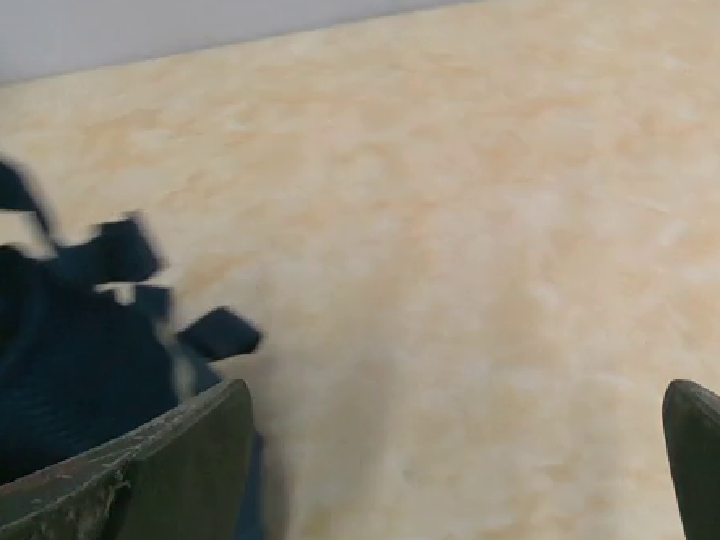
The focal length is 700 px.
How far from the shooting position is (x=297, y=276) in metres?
0.497

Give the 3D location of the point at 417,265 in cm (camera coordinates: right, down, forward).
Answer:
(4.0, -0.3, 46.6)

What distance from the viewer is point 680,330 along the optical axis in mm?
376

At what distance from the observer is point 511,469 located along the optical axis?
37.1cm

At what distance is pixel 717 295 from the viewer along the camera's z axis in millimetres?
379

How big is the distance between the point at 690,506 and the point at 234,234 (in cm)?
45.1

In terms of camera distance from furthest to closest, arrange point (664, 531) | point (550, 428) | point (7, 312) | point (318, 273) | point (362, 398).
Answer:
point (318, 273) > point (362, 398) > point (550, 428) > point (664, 531) > point (7, 312)

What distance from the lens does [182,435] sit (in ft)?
0.376

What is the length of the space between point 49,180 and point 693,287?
21.01 inches

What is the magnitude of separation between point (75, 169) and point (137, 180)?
0.237 ft

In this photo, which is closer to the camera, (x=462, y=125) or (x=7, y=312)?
(x=7, y=312)

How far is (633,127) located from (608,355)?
0.174 metres

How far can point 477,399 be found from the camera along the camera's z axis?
400 millimetres

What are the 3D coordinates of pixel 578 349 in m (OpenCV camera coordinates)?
(0.127, 0.046, 0.393)

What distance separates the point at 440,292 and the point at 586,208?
4.34 inches

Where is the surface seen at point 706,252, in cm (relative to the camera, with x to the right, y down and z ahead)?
(20.8, -1.1, 39.5)

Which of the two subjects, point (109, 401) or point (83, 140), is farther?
point (83, 140)

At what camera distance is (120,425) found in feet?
0.881

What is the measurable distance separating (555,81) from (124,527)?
0.483 meters

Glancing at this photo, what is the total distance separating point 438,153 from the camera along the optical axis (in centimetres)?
51.3

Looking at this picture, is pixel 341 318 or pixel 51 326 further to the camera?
pixel 341 318

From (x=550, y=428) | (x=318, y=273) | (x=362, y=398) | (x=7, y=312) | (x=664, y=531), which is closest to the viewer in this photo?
(x=7, y=312)

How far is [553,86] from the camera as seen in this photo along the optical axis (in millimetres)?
509
